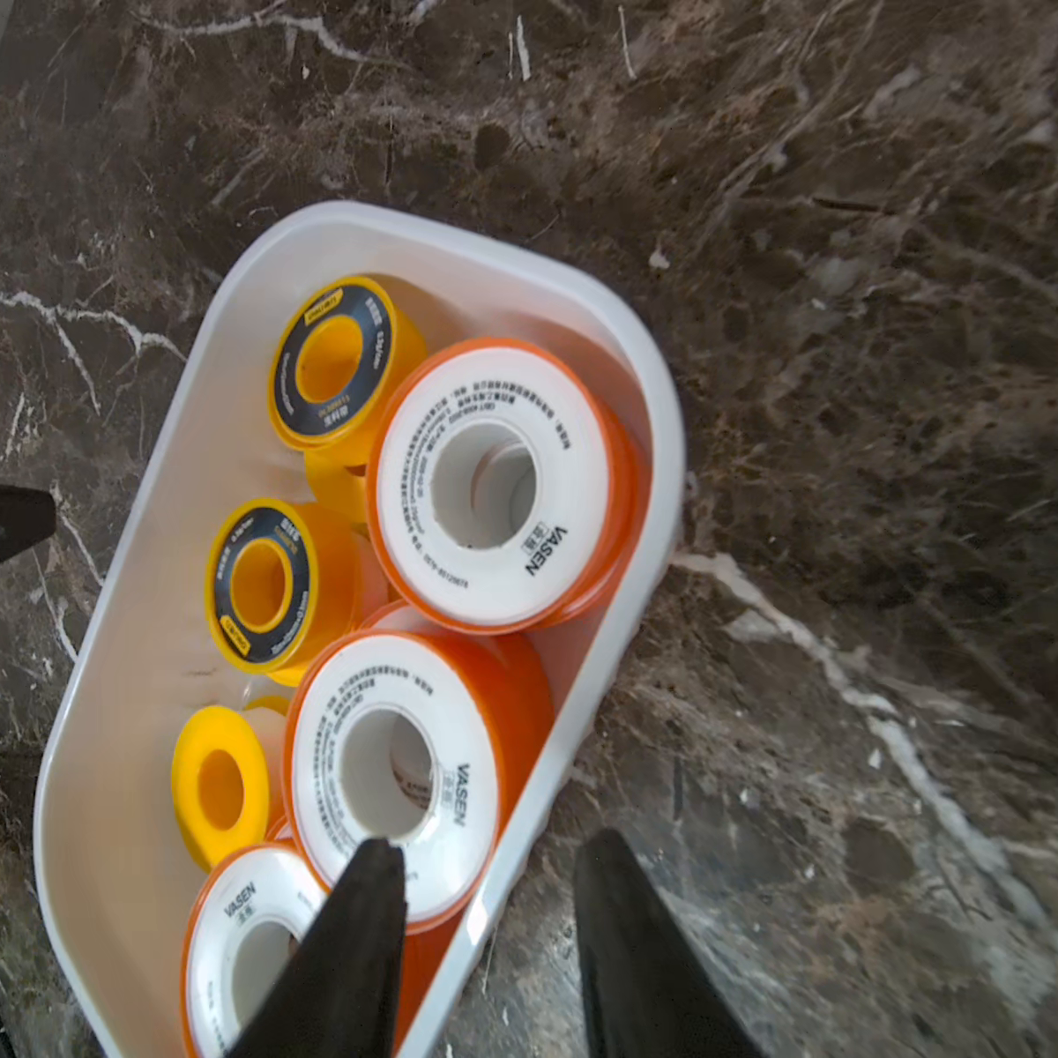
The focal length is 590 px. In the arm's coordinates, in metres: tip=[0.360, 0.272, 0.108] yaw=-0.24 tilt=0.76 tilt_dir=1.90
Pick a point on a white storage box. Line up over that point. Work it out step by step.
White storage box: at (117, 872)
Going straight down, the gripper lands at: (635, 752)
Gap right in the picture ~ -0.181 m
Gap up in the picture ~ -0.050 m
Picture right, in the arm's axes = (cos(yaw), sin(yaw)) = (cos(-0.24), sin(-0.24)) = (0.971, -0.238)
Picture up, in the arm's axes = (-sin(yaw), cos(yaw)) = (0.238, 0.971)
Move = gap right * picture right + gap up * picture up = -0.181 * (0.971, -0.238) + (-0.050) * (0.238, 0.971) = (-0.188, -0.005) m
New position = tip + move = (0.360, 0.272) + (-0.188, -0.005) = (0.172, 0.267) m
Length of the move = sqrt((-0.188)**2 + (-0.005)**2) = 0.188 m
Lined up before the move (within 0.02 m)? 0.188 >= 0.02, so no
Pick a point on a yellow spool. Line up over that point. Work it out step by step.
Yellow spool: at (353, 346)
Going straight down, the gripper lands at: (635, 752)
Gap right in the picture ~ -0.076 m
Gap up in the picture ~ 0.117 m
Picture right, in the arm's axes = (cos(yaw), sin(yaw)) = (cos(-0.24), sin(-0.24)) = (0.971, -0.238)
Picture up, in the arm's axes = (-sin(yaw), cos(yaw)) = (0.238, 0.971)
Move = gap right * picture right + gap up * picture up = -0.076 * (0.971, -0.238) + 0.117 * (0.238, 0.971) = (-0.046, 0.132) m
New position = tip + move = (0.360, 0.272) + (-0.046, 0.132) = (0.314, 0.404) m
Length of the move = sqrt((-0.046)**2 + 0.132**2) = 0.140 m
Lined up before the move (within 0.02 m)? 0.140 >= 0.02, so no
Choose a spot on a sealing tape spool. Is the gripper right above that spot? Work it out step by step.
Sealing tape spool: at (505, 487)
Going straight down, the gripper lands at: (635, 752)
Gap right in the picture ~ -0.022 m
Gap up in the picture ~ 0.070 m
Picture right, in the arm's axes = (cos(yaw), sin(yaw)) = (cos(-0.24), sin(-0.24)) = (0.971, -0.238)
Picture up, in the arm's axes = (-sin(yaw), cos(yaw)) = (0.238, 0.971)
Move = gap right * picture right + gap up * picture up = -0.022 * (0.971, -0.238) + 0.070 * (0.238, 0.971) = (-0.005, 0.073) m
New position = tip + move = (0.360, 0.272) + (-0.005, 0.073) = (0.355, 0.345) m
Length of the move = sqrt((-0.005)**2 + 0.073**2) = 0.073 m
Lined up (within 0.02 m)? 0.073 >= 0.02, so no
